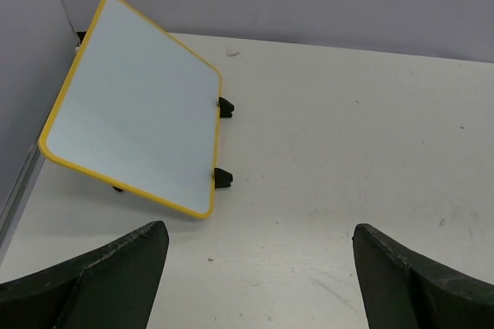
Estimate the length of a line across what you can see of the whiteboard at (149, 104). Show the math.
True size ≈ 21.0 cm
Edges: (70, 73), (217, 132)
Apparent size = √((217 - 70)² + (132 - 73)²) = 158 px
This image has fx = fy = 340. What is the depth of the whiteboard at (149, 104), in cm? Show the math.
Depth = focal length × true size / apparent size = 340 × 21.0 / 158 = 45.2 cm
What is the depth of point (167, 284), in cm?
41.9
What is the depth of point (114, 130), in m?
0.391
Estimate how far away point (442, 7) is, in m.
0.678
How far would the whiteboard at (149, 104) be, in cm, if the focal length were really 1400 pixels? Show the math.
Depth = focal length × true size / apparent size = 1400 × 21.0 / 158 = 186.1 cm
